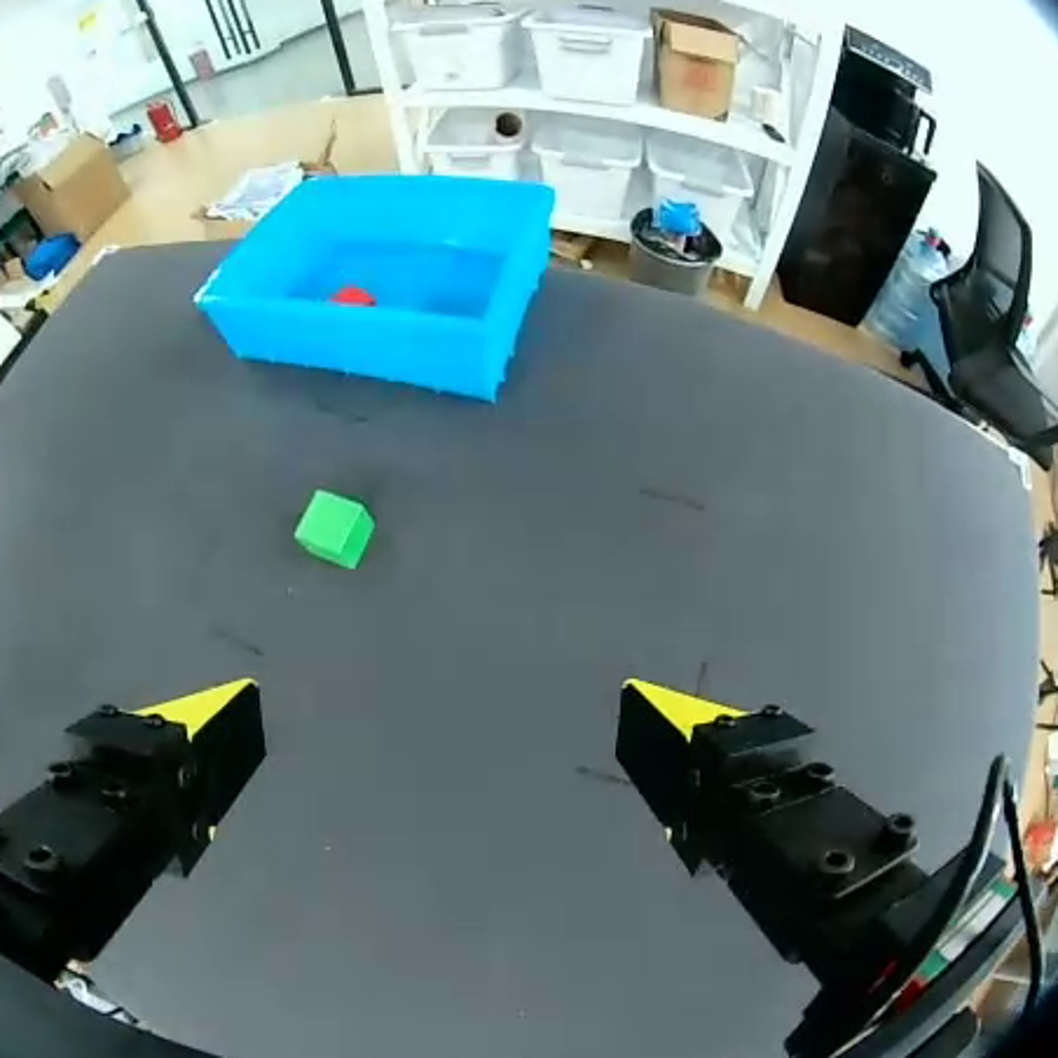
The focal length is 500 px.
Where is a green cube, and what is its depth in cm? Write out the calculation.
Pixel: (338, 530)
Endpoints: (303, 514), (367, 542)
Apparent span = √((367 - 303)² + (542 - 514)²) = 70 px
Real span ≈ 3.9 cm
Depth = focal length × real span / apparent span = 500 × 3.9 / 70 = 27.9 cm
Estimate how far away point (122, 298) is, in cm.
43.1
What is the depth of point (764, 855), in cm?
4.8
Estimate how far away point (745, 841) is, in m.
0.053
